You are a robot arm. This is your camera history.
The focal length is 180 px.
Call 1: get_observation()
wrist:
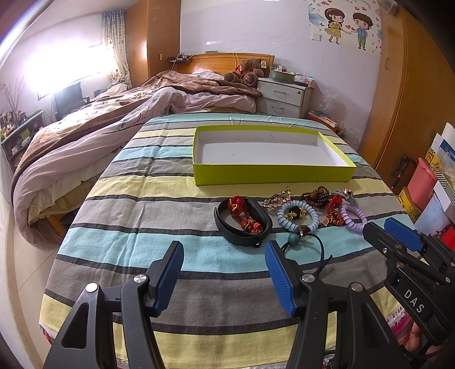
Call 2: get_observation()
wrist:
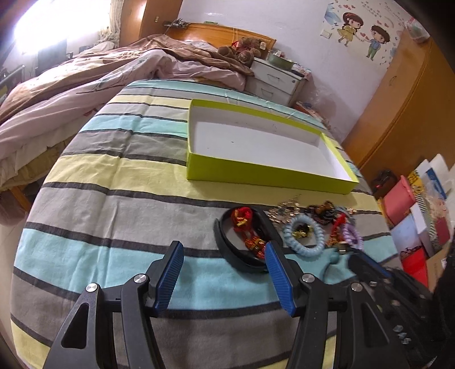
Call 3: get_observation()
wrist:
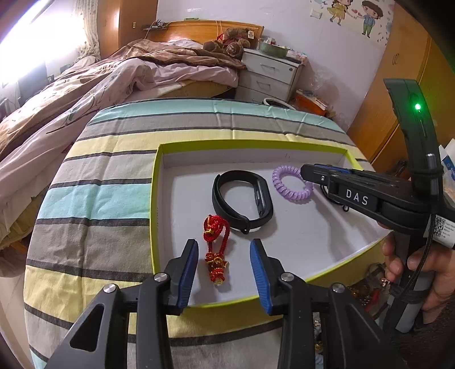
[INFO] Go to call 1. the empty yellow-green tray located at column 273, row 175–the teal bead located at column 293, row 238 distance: 10 cm
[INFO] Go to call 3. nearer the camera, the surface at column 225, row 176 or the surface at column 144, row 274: the surface at column 144, row 274
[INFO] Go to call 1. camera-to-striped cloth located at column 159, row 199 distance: 22 cm
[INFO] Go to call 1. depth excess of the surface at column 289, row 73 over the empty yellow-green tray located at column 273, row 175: 79 cm
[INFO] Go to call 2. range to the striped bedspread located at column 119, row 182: 15 cm
